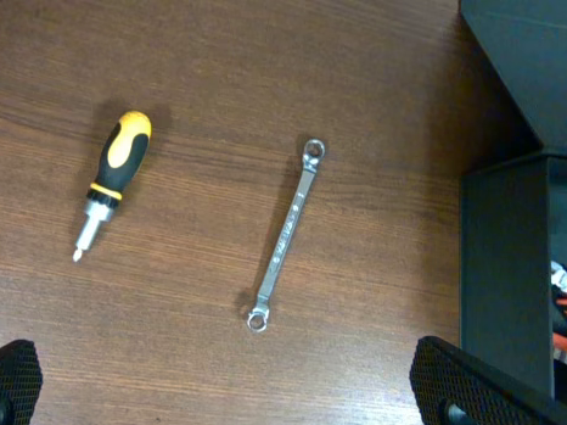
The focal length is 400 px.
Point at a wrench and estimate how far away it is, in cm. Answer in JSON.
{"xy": [315, 146], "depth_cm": 34.3}
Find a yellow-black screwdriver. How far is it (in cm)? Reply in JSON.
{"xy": [125, 146], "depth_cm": 28.7}
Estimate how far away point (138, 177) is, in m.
0.317
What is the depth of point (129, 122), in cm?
29.0
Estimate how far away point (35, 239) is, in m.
0.300
